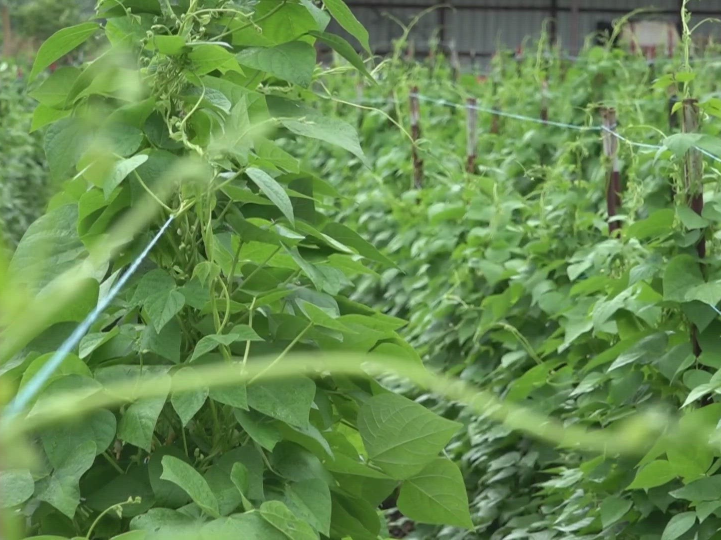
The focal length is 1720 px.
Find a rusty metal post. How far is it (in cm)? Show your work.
Position in the image: (693, 191)
Edges: (691, 99), (699, 355)
Span in pixels = sqrt((699 - 691)^2 + (355 - 99)^2) = 256 px
True span ≈ 70.0 cm
Depth = focal length * true span / span in pixels = 1720 * 70.0 / 256 = 470.3 cm
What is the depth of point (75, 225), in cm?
360.7
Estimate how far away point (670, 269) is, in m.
4.61
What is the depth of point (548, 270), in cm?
592.3
